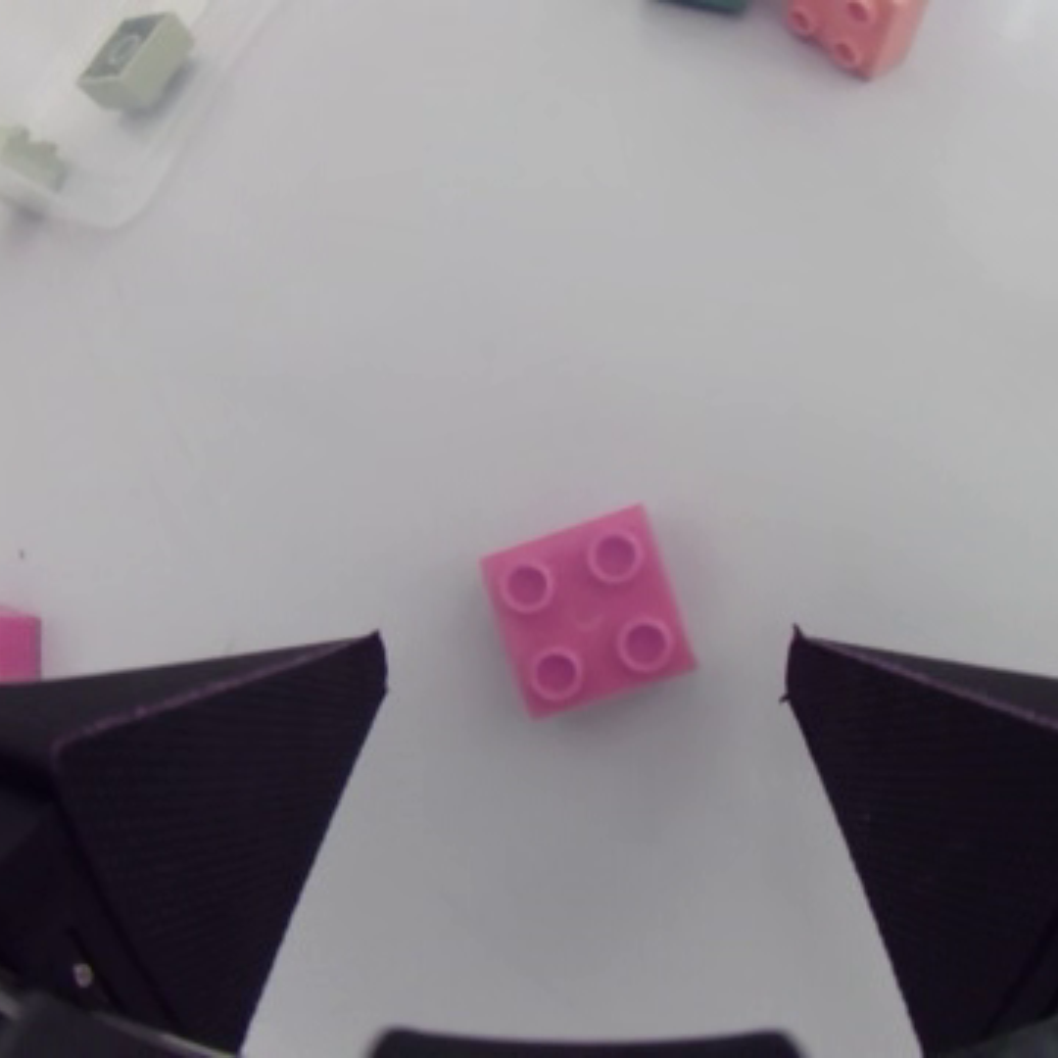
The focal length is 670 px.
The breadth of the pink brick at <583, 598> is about 3.1 cm.
